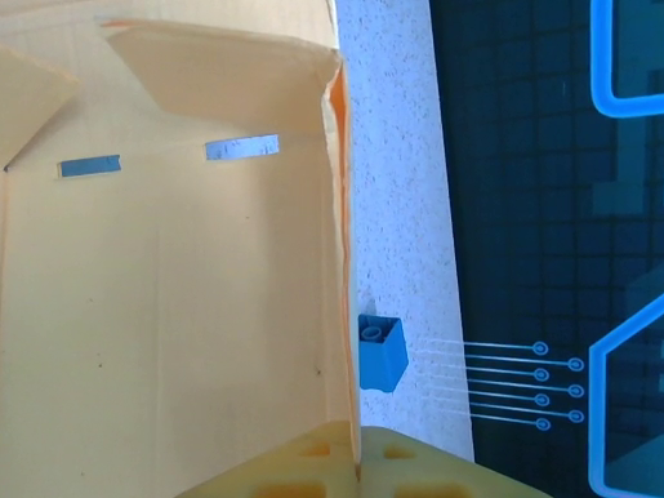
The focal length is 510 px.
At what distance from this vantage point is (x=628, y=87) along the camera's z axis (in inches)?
18.08

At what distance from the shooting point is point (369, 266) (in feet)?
1.216

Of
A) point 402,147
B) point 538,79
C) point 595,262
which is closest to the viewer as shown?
point 402,147

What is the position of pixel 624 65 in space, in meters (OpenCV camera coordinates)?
(0.270, -0.169, 0.455)

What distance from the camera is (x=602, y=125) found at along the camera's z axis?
480 mm

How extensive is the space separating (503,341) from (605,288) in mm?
134

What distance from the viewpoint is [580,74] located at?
1.553 ft

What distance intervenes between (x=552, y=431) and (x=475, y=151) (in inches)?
14.40

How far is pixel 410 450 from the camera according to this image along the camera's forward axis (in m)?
0.078

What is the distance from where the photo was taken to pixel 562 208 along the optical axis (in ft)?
1.713

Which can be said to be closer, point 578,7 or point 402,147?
point 402,147

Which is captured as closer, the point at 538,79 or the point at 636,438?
the point at 538,79

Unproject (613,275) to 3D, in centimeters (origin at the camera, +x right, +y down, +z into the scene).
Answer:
(29.9, 2.8, 52.2)

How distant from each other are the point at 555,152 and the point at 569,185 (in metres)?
0.037

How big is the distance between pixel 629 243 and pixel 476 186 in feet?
0.549

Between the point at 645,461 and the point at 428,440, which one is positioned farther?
the point at 645,461

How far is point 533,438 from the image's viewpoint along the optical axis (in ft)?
2.077

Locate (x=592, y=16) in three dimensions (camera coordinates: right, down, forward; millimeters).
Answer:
(238, -213, 453)

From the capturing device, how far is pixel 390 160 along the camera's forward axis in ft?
1.320

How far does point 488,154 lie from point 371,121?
0.707 ft

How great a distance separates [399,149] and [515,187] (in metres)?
0.185

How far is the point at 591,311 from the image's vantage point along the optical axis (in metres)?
0.545

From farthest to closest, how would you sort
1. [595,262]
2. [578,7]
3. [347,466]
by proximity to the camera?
[595,262], [578,7], [347,466]
